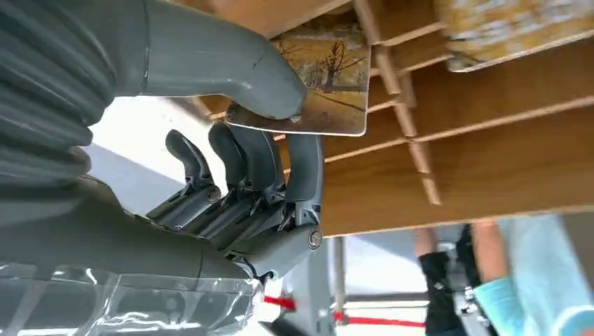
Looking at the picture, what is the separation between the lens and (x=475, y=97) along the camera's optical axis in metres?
0.157

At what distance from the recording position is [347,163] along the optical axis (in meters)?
0.243

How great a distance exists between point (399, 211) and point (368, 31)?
0.118 m

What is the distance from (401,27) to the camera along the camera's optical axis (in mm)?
131

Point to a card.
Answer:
[328, 85]

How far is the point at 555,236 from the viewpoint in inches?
28.22

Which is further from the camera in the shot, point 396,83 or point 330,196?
point 330,196

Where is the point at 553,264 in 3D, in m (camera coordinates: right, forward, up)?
(0.605, 0.708, -0.222)

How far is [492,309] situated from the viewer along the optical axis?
0.786 m

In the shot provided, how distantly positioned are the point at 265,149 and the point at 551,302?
0.875 metres

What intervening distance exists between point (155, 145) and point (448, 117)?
0.942 ft

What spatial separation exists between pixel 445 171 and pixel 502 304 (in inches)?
31.35

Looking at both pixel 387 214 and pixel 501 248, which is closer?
pixel 387 214

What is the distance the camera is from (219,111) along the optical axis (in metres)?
0.183

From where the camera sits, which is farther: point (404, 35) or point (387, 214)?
point (387, 214)

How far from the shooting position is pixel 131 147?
33.1 centimetres

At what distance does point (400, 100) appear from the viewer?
148 millimetres

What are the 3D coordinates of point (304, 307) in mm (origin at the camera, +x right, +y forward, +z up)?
(31, 1403, -639)
